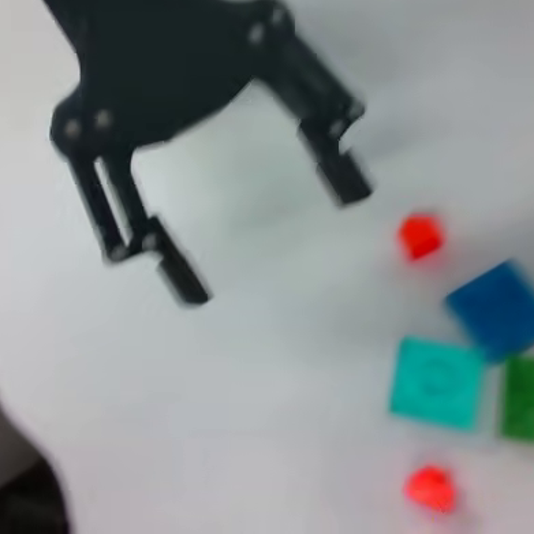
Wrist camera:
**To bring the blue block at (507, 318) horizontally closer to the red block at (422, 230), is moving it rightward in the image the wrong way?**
Yes.

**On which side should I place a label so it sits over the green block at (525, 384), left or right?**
Right.

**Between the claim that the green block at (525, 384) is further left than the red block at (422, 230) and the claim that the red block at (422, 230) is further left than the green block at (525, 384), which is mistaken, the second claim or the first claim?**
The first claim.

